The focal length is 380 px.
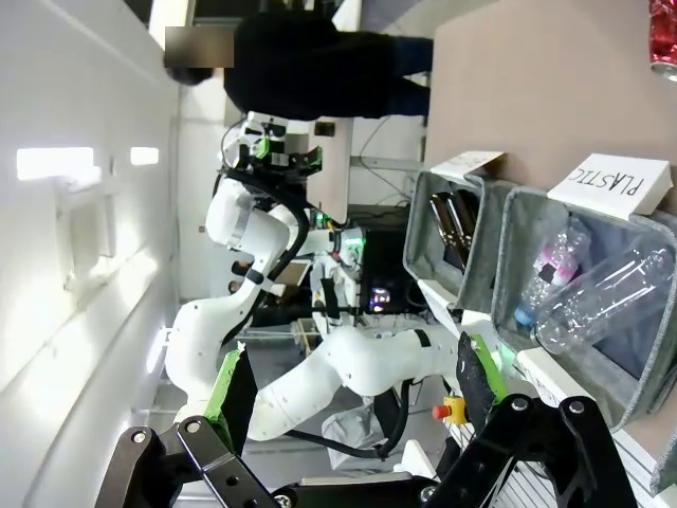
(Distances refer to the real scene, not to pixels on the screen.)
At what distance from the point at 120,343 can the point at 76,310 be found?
2.554ft

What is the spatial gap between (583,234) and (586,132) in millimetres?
142

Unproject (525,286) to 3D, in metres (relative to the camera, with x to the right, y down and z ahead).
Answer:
(0.280, 0.038, 0.531)

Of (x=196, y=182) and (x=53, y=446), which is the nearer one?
(x=53, y=446)

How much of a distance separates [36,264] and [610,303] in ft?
7.997

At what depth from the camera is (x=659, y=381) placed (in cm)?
27.9

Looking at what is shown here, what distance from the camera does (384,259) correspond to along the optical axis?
1990mm

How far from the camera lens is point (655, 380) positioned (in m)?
0.275

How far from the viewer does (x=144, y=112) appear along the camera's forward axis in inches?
140.82

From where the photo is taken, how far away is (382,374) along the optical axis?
0.793m

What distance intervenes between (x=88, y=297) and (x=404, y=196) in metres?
2.451

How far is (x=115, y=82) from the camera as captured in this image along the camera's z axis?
2.699m

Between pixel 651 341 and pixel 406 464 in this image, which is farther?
pixel 406 464

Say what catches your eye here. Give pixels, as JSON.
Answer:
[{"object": "red can", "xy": [664, 37]}]

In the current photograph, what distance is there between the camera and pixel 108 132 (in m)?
2.699

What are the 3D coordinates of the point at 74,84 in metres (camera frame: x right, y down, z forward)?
(-1.803, -1.206, 1.990)

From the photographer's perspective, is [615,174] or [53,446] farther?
[53,446]

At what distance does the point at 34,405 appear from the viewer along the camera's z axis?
150.6 cm
